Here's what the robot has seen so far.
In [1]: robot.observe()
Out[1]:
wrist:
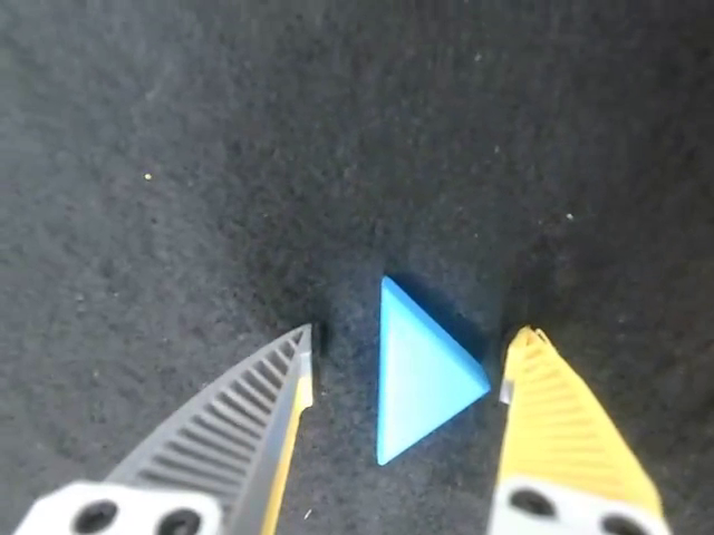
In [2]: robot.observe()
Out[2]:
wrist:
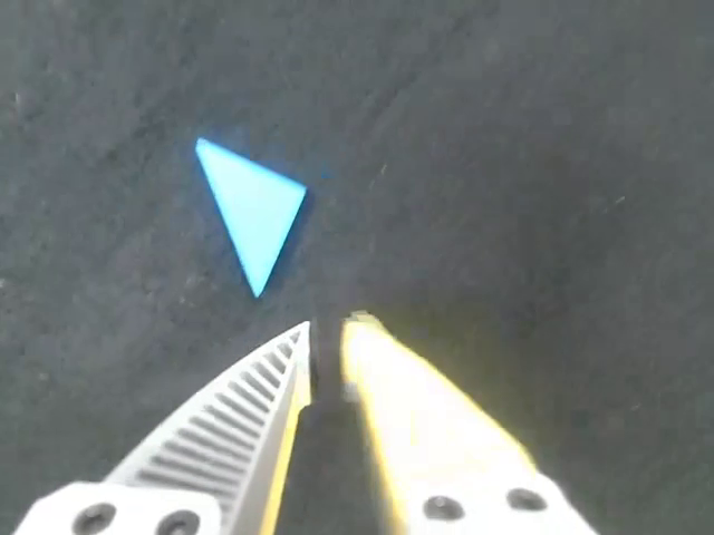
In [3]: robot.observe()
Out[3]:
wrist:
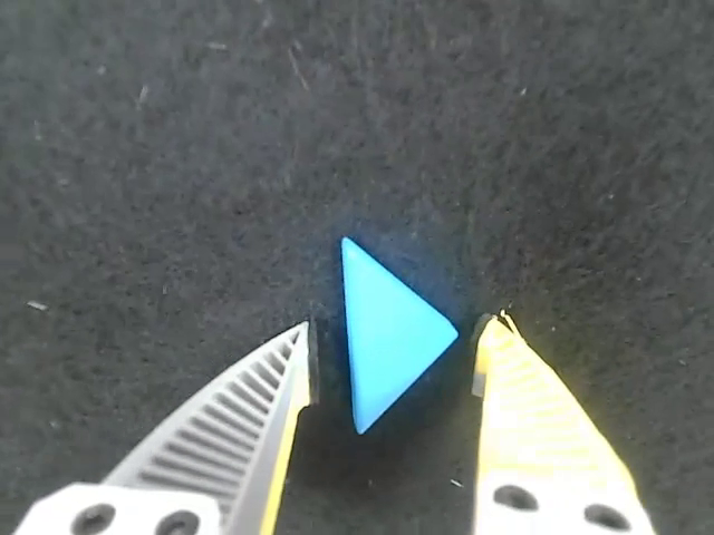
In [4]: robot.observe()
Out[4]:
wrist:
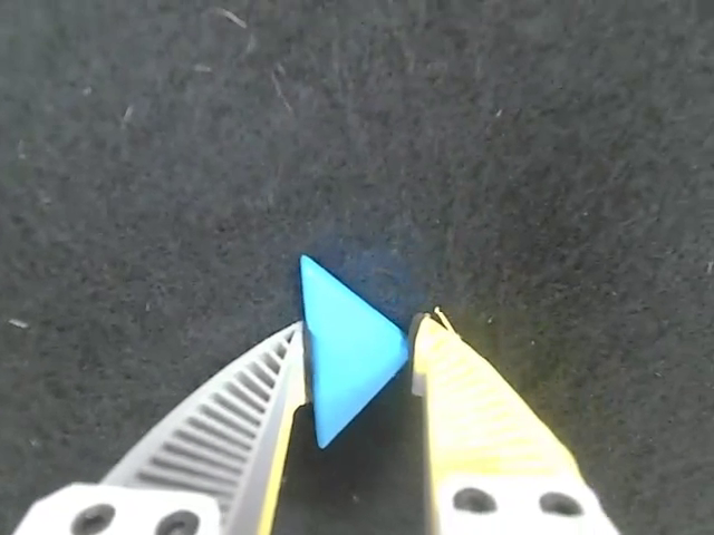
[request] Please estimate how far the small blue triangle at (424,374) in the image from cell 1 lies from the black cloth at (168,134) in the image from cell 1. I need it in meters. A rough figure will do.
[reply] Best guess: 0.07 m.
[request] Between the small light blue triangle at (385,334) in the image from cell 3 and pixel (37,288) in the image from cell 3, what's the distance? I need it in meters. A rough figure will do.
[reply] Close to 0.07 m.
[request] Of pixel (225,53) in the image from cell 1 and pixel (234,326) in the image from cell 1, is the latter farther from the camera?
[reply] yes
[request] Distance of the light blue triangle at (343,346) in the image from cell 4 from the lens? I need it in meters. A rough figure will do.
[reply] About 0.11 m.
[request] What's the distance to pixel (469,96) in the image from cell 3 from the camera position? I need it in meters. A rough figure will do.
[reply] 0.10 m, roughly.
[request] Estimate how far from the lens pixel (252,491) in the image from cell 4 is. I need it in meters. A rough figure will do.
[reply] 0.08 m from the camera.
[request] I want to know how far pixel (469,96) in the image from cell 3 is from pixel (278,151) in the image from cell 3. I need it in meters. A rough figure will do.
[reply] About 0.04 m apart.
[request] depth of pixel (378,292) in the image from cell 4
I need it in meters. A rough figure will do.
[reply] Somewhere near 0.11 m.
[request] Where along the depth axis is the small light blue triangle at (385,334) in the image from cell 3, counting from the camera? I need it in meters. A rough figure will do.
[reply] The small light blue triangle at (385,334) in the image from cell 3 sits about 0.11 m away.
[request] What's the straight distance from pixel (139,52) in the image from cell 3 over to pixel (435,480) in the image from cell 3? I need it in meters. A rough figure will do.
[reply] Estimated: 0.12 m.
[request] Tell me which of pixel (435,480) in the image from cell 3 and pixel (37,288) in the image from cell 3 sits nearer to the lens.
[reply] Pixel (37,288) in the image from cell 3 is nearer.
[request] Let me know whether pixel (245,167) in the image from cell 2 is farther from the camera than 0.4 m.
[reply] no
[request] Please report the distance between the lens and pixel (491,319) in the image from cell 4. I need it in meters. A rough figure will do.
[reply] 0.12 m, roughly.
